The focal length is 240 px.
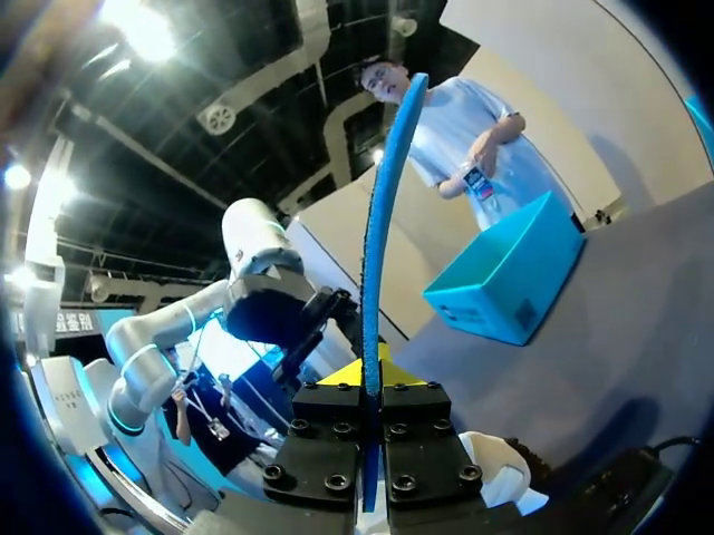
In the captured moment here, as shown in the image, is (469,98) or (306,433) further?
(469,98)

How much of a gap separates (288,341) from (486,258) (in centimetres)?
69.4

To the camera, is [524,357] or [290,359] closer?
[290,359]

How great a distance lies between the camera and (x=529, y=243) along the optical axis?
0.349 m

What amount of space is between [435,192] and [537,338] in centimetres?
203.6

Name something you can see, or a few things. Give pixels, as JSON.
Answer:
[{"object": "insole", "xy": [379, 223]}]

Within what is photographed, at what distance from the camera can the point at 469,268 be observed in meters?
0.715

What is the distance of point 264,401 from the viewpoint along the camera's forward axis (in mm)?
1727

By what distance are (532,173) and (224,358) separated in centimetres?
223.8

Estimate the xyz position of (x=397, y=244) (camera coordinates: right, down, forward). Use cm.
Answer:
(21.5, -25.9, 203.7)

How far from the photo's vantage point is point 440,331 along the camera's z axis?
2.361 ft

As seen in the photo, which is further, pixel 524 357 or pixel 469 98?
pixel 469 98

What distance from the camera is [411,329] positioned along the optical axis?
6.047 feet

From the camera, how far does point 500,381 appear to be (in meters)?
0.312

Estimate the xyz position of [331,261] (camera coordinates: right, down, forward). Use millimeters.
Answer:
(-329, -103, 1856)

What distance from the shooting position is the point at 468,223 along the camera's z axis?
2.094m

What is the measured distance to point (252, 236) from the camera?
0.917ft

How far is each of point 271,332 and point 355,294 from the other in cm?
164.0
